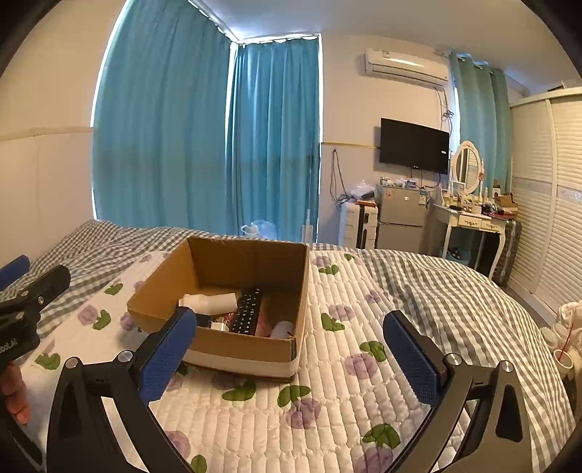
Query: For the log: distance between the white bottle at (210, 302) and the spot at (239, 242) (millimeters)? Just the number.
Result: 109
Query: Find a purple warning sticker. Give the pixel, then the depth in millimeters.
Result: no purple warning sticker in view
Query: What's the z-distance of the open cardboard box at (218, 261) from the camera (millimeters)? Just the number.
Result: 380
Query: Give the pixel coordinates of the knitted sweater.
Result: not in this picture
